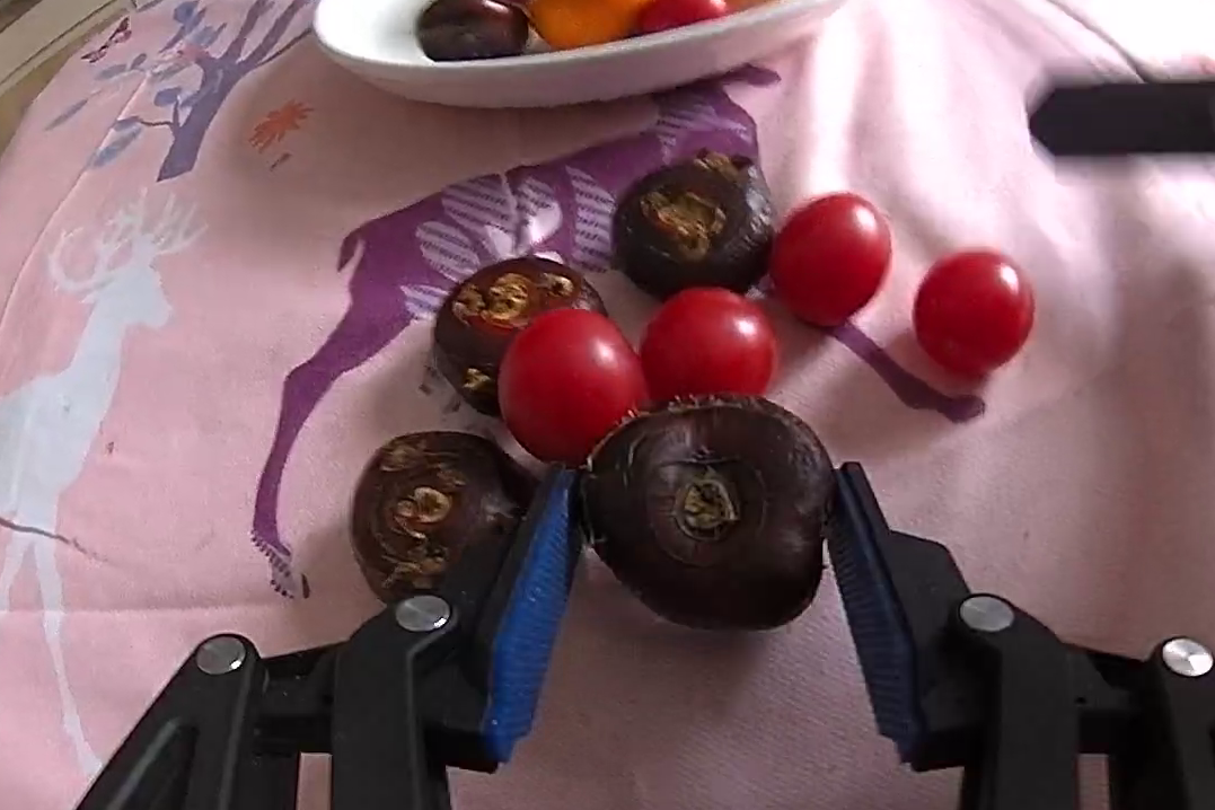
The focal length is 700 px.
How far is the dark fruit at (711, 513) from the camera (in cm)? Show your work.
Real size ~ 3.9 cm
Edge pixels: (583, 513), (825, 513)
Apparent size = 825 - 583 = 242 px
Distance = focal length * real size / apparent size = 700 * 3.9 / 242 = 11.3 cm
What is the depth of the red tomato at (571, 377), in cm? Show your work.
Real size ~ 2.9 cm
Edge pixels: (513, 434), (618, 332)
Apparent size = sqrt((618 - 513)**2 + (434 - 332)**2) = 146 px
Distance = focal length * real size / apparent size = 700 * 2.9 / 146 = 13.9 cm
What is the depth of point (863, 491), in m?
0.102
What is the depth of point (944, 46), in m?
0.257
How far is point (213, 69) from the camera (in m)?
0.319
